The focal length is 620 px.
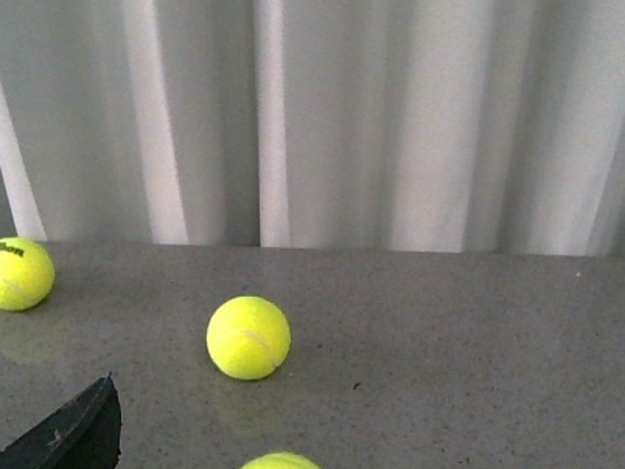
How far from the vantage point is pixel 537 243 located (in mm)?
745

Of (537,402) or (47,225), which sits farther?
(47,225)

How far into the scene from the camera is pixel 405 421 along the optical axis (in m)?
0.469

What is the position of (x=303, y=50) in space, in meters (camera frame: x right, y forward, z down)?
(-0.008, 0.612, -0.179)

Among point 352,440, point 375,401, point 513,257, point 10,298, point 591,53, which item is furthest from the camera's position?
point 513,257

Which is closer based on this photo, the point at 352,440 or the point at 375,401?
the point at 352,440

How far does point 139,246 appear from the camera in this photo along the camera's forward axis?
705 millimetres

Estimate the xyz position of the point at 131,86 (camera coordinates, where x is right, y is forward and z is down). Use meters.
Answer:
(-0.185, 0.640, -0.152)

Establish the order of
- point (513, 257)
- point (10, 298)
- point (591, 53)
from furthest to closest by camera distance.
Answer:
point (513, 257)
point (591, 53)
point (10, 298)

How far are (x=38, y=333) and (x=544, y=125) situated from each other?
1.840ft

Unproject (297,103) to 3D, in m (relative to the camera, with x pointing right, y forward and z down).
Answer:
(-0.015, 0.634, -0.133)

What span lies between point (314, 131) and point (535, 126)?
0.804ft

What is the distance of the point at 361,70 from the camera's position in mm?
652

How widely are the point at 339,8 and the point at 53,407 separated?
443 millimetres

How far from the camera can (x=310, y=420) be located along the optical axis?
1.538 ft

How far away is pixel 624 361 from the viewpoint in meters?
0.541

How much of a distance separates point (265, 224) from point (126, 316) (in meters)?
0.197

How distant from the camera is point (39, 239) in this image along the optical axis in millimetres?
713

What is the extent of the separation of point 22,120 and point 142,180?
0.442ft

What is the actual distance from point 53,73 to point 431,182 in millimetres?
415

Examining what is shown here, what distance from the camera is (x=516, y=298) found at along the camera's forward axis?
0.626 meters

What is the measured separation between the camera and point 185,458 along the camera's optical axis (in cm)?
43.3

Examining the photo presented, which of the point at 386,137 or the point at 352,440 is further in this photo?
the point at 386,137
